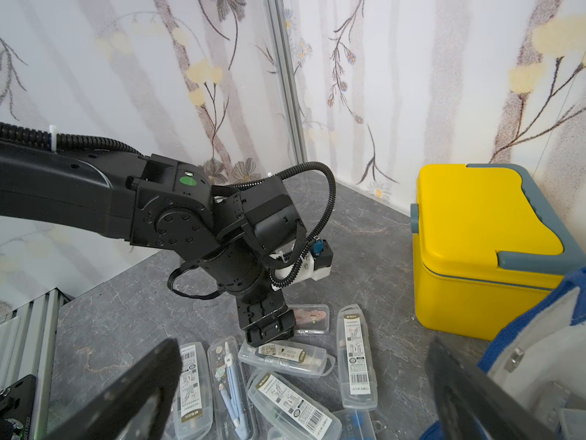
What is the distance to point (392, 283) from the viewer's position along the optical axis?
1.500ft

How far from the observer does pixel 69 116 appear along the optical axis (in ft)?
1.65

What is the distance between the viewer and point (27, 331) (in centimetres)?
53.4

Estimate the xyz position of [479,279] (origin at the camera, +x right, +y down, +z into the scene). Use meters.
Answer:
(0.215, 0.063, 0.281)

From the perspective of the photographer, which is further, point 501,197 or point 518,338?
point 501,197

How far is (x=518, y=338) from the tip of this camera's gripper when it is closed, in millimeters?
135

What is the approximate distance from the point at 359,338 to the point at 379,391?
63mm

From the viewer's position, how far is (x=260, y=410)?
0.33m

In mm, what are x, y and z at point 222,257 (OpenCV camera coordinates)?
(-72, 35, 257)

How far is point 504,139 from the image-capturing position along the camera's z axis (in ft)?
1.27

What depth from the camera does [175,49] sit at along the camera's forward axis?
0.56m

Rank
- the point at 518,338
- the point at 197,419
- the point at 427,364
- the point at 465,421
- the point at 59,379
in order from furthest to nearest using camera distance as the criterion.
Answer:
the point at 59,379 > the point at 197,419 > the point at 518,338 > the point at 427,364 > the point at 465,421

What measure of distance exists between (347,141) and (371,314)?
0.43 m

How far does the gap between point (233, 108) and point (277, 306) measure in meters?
0.56

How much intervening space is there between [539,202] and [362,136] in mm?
379

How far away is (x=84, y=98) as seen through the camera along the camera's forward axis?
505mm

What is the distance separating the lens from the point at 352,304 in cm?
42.7

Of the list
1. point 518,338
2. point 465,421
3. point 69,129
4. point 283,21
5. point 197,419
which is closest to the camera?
point 465,421

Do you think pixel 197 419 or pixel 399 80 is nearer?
pixel 197 419

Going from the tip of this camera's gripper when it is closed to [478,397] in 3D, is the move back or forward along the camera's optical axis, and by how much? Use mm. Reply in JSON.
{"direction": "back", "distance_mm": 28}

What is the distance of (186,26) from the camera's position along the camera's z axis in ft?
1.80

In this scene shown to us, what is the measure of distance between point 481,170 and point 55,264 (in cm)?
89.8

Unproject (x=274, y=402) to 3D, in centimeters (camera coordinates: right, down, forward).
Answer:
(-2.3, 22.2, 32.9)

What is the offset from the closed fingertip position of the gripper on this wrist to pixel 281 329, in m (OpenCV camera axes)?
(-0.017, 0.083, 0.228)

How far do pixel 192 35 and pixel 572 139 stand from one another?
0.72 meters

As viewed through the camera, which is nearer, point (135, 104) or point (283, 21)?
point (135, 104)

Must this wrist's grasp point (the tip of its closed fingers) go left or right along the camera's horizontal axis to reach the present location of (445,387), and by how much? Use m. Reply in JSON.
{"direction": "right", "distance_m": 0.050}
